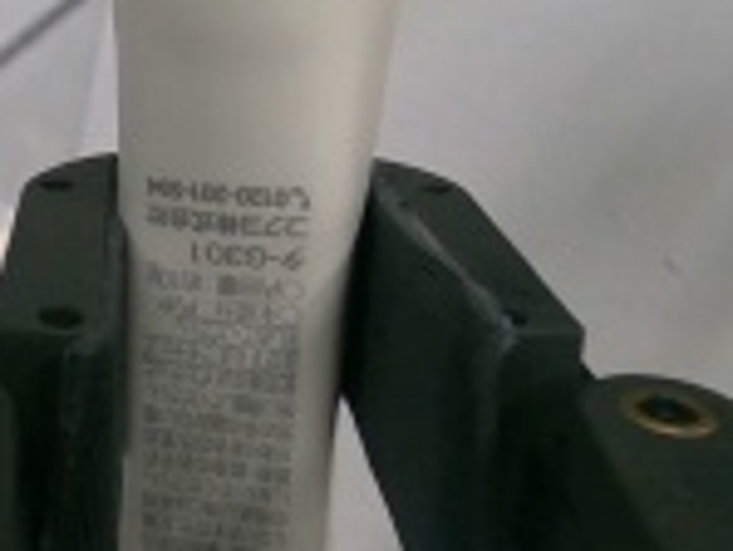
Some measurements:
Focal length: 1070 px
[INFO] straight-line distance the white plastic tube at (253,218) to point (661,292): 207 mm
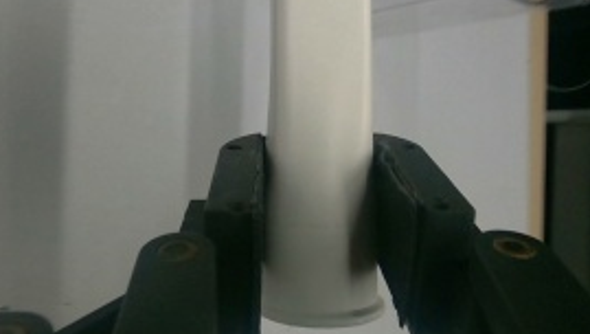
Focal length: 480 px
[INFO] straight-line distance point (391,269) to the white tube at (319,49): 41 mm
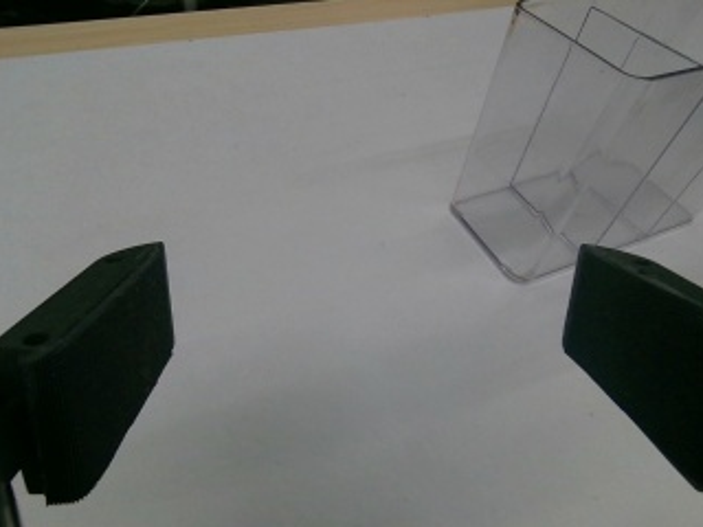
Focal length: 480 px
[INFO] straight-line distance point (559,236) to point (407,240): 69 mm
